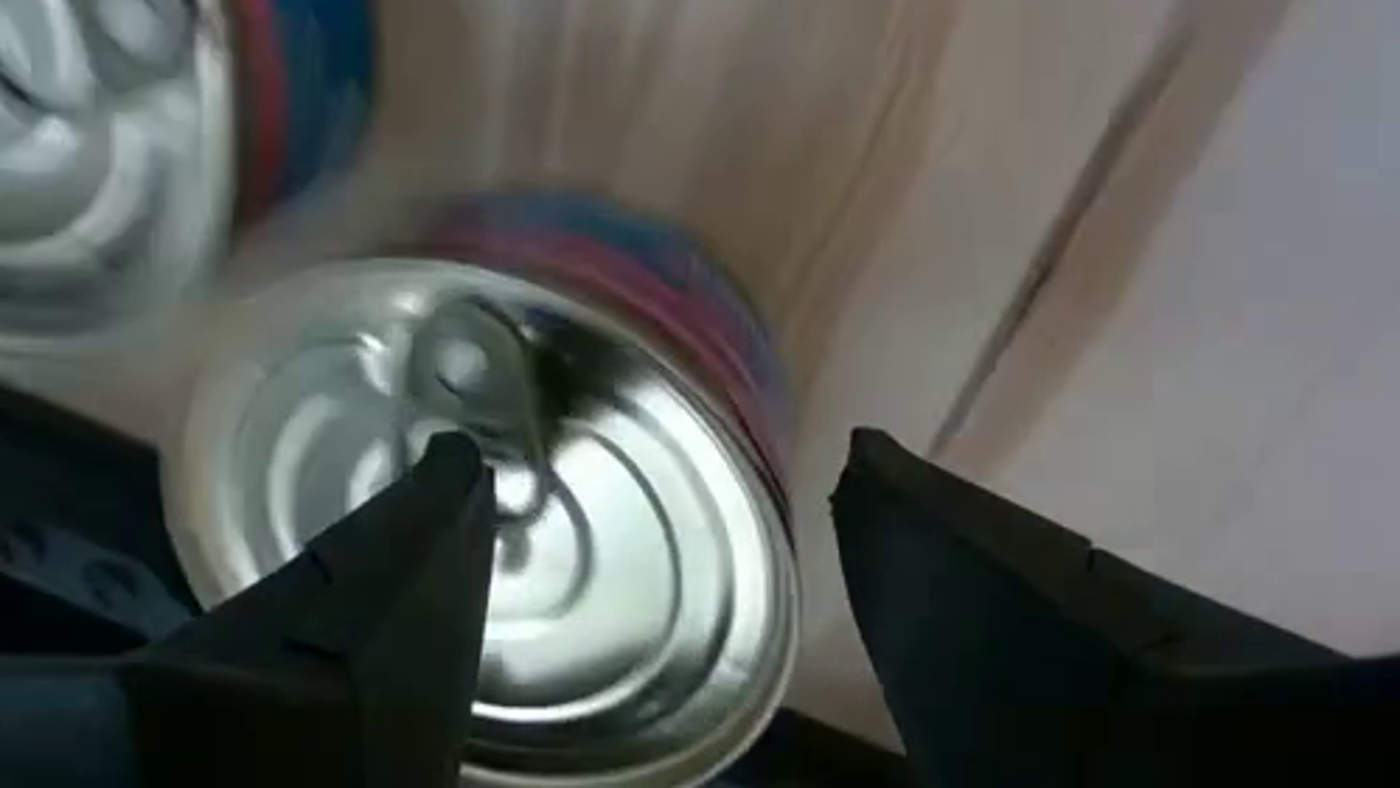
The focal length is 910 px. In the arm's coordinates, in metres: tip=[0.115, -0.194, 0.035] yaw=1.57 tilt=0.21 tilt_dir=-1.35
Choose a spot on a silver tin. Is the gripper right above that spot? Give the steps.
Silver tin: at (613, 553)
Spot straight below the gripper: (666, 465)
Offset right in the picture: about -0.006 m
Offset up in the picture: about -0.014 m
Picture right, in the arm's axes = (cos(yaw), sin(yaw)) = (cos(1.57), sin(1.57)) = (0.001, 1.000)
Picture up, in the arm's axes = (-sin(yaw), cos(yaw)) = (-1.000, 0.001)
Move = offset right * picture right + offset up * picture up = -0.006 * (0.001, 1.000) + (-0.014) * (-1.000, 0.001) = (0.014, -0.006) m
Target = tip + move = (0.115, -0.194) + (0.014, -0.006) = (0.129, -0.200) m
Distance to move = sqrt(0.014^2 + (-0.006)^2) = 0.015 m
Lined up (within 0.02 m)? 0.015 < 0.02, so yes
